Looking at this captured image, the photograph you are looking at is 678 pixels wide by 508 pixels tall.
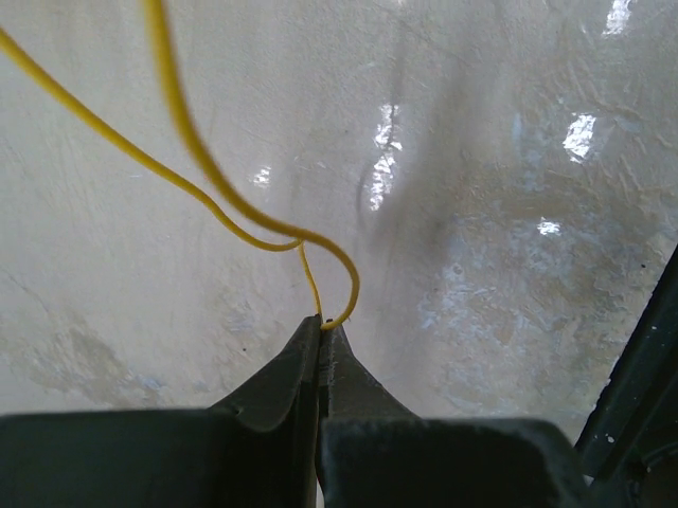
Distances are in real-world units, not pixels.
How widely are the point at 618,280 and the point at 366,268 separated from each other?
98mm

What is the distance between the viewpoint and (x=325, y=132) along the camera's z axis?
162 mm

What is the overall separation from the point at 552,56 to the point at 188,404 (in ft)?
0.931

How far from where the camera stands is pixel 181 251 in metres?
0.216

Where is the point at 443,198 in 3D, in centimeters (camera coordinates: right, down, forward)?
(3.8, -2.3, 15.9)

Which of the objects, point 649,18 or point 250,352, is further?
point 250,352

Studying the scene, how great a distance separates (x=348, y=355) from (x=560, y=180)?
9.8 cm

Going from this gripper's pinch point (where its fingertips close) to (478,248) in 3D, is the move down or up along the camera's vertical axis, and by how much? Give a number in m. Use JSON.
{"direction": "up", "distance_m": 0.028}

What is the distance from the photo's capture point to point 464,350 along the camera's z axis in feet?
0.620

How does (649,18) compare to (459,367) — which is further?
(459,367)

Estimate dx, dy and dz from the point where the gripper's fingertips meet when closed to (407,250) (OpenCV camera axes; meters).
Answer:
(0.034, -0.027, 0.026)

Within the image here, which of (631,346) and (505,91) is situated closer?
(505,91)

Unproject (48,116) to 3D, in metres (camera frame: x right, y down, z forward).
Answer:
(-0.147, -0.070, 0.202)

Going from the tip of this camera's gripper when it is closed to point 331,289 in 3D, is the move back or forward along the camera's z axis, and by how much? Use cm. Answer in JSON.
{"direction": "forward", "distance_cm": 4.8}

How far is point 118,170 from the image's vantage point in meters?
0.204

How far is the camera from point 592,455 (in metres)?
0.190

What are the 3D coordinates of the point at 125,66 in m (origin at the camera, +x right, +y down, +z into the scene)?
(-0.095, -0.082, 0.175)

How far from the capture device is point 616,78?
0.409 feet

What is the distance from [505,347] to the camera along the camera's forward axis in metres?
0.181

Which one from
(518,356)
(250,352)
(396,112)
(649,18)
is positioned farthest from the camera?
(250,352)

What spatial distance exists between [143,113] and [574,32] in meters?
0.171

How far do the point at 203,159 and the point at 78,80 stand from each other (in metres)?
0.066

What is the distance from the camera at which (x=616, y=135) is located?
0.131 meters

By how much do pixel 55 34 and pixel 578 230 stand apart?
0.758 feet

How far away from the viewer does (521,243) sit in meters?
0.158

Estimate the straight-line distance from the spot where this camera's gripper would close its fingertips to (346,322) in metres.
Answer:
0.056

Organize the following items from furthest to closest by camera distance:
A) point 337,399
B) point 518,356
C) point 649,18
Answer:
point 518,356 > point 649,18 > point 337,399
